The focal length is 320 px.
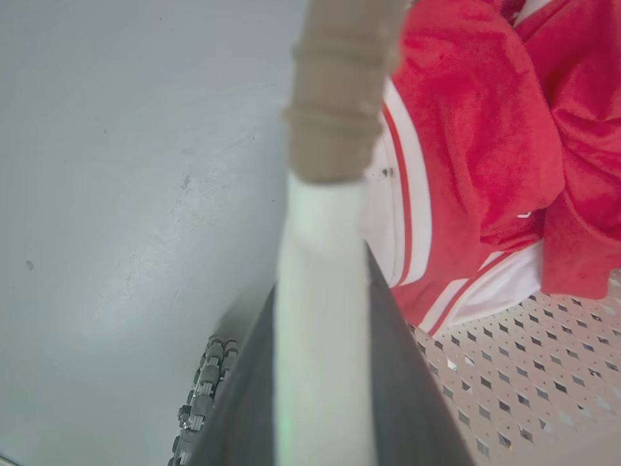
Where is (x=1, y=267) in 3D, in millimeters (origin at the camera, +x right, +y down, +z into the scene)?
(-396, 44, 422)

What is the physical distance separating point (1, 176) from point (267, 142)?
1.079 feet

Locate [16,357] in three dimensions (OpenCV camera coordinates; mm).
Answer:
(-402, 170, 450)

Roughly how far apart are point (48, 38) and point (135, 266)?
0.30 metres

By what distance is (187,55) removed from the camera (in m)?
0.40

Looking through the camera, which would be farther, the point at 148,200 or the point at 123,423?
the point at 123,423

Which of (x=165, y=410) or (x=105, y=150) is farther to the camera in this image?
(x=165, y=410)

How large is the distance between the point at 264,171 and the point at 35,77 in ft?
0.95

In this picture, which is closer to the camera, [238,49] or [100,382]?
[238,49]

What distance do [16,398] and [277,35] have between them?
24.33 inches

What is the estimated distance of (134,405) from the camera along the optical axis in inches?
19.56

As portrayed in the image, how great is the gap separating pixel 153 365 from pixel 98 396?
0.299 ft

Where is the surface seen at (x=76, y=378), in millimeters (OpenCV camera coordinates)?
(-334, 207, 471)

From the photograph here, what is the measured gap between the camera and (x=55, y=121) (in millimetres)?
395

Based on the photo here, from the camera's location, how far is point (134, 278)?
450 mm

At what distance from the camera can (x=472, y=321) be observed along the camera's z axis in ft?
0.77

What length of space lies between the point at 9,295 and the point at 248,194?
335 millimetres

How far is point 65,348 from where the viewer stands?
0.46 metres

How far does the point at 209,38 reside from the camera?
1.303 feet

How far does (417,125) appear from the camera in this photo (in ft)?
0.56

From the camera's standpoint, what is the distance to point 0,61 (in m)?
0.38
